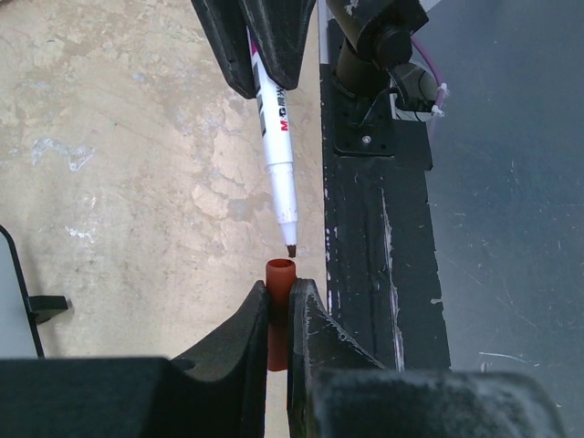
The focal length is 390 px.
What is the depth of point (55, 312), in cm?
32.0
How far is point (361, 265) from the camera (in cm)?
38.3
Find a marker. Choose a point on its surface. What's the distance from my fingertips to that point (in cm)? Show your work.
Where the fingertips would meet: at (287, 287), depth ≈ 14.8 cm
Marker: at (272, 95), depth ≈ 13.2 cm
Ahead = object depth - fingertip depth = 13.2 - 14.8 = -1.6 cm
Right of the fingertips ≈ -0.4 cm
Down from the fingertips ≈ -6.7 cm
Total distance = sqrt(ahead^2 + right^2 + down^2) = sqrt((-1.6)^2 + (-0.4)^2 + (-6.7)^2) = 6.9 cm
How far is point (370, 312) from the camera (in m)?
0.365
